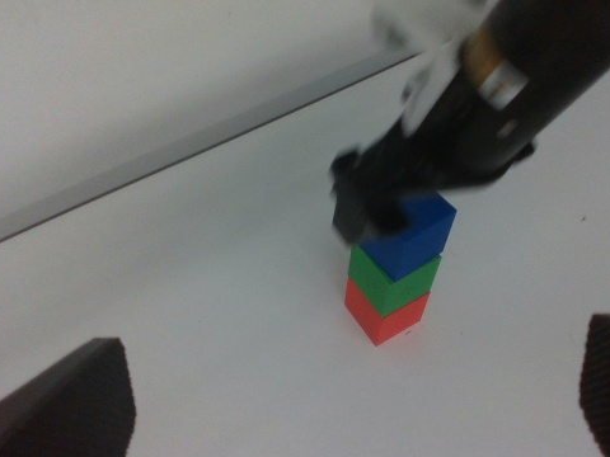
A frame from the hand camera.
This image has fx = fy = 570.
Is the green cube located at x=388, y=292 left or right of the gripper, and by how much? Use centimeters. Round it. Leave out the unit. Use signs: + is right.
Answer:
4
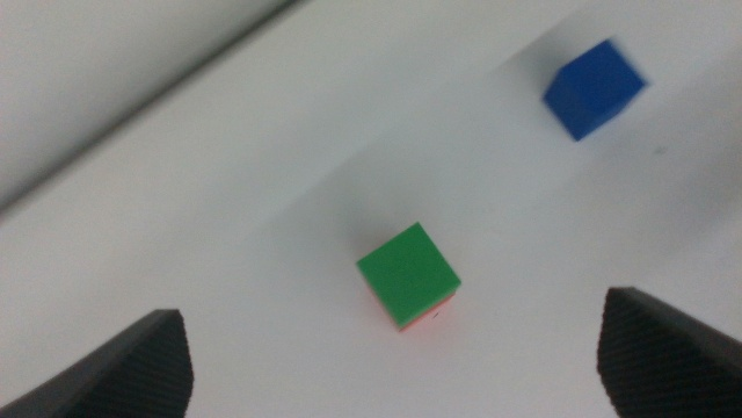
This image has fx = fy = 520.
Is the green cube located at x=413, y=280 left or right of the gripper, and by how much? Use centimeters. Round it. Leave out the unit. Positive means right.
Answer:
2
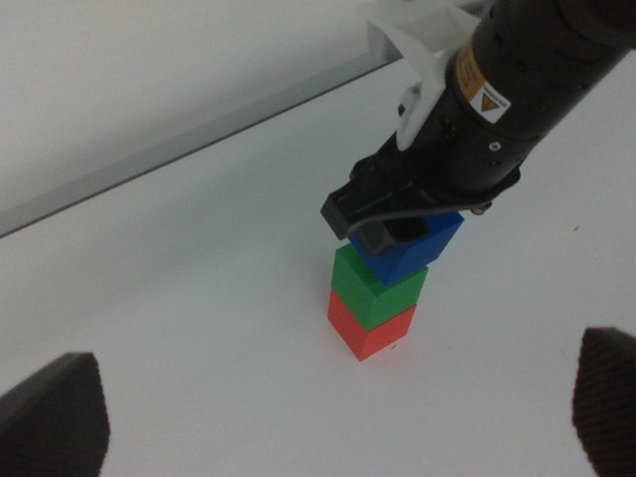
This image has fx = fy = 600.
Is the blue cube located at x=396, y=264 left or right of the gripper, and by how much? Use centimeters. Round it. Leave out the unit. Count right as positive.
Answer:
5
